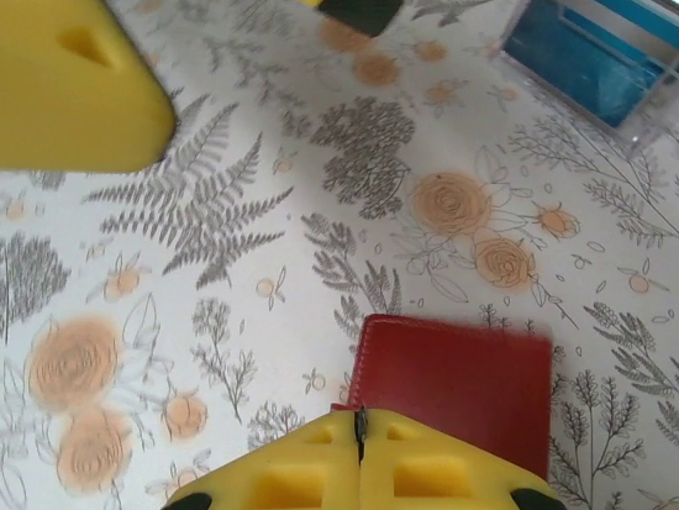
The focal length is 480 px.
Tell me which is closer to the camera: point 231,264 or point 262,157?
point 231,264

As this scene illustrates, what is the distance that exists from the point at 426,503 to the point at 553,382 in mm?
167

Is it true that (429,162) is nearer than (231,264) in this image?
No

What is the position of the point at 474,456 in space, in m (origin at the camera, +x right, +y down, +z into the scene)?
(0.020, 0.030, 0.071)

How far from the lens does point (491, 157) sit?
264mm

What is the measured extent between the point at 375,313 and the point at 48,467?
5.85 inches

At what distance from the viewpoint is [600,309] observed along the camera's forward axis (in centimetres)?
22.0

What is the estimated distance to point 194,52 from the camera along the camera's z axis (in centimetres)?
31.1

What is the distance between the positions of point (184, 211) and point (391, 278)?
11.3 centimetres

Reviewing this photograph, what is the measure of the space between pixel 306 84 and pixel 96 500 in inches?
9.36

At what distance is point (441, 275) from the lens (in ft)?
0.757

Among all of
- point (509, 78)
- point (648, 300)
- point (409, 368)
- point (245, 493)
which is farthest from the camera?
point (509, 78)

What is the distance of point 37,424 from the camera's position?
0.666ft

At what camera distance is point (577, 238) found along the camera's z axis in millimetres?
238

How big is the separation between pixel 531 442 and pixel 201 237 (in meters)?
0.174

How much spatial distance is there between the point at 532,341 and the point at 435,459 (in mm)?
130

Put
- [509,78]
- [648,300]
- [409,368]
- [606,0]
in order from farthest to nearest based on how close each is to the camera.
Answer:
[509,78]
[606,0]
[648,300]
[409,368]

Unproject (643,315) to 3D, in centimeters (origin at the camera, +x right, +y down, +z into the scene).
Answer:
(14.1, 2.8, 21.8)

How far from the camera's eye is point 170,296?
22.9 centimetres

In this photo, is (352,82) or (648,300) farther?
(352,82)

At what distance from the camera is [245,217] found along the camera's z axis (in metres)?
0.250

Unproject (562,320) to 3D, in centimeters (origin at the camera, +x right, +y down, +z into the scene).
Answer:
(10.3, 3.0, 21.8)

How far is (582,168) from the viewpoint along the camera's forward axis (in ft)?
0.848
